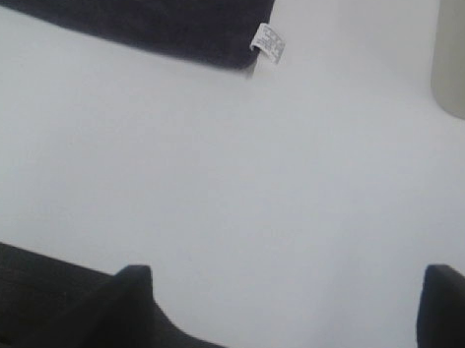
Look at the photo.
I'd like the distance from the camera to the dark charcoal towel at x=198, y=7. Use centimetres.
I'd estimate 42.6 cm.
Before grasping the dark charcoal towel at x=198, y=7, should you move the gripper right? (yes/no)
No.
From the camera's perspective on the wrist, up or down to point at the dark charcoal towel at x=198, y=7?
Direction: up.
